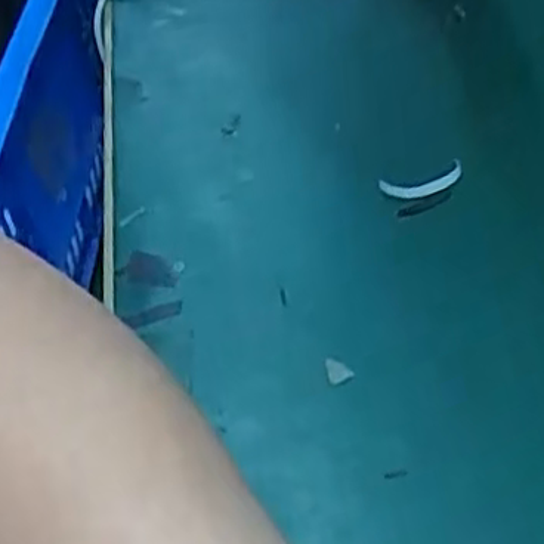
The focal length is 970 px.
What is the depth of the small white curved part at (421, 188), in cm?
39.0
